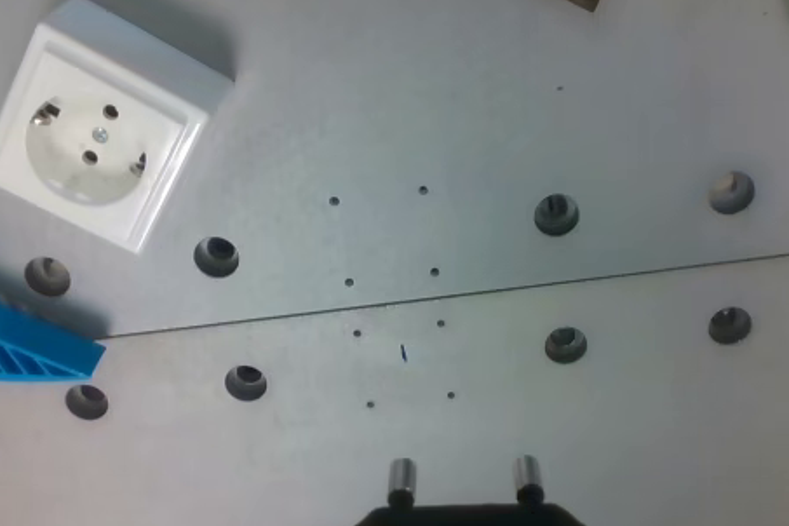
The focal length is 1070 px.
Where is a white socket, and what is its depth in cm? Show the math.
Position in the image: (105, 114)
Endpoints: (50, 211), (146, 34)
Apparent size = √((146 − 50)² + (211 − 34)²) = 201 px
Actual size ≈ 7.2 cm
Distance from the camera = focal length × actual size / apparent size = 1070 × 7.2 / 201 = 38.3 cm
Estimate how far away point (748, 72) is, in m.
0.405
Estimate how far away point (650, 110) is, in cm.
41.0
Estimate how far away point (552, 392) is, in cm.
46.5
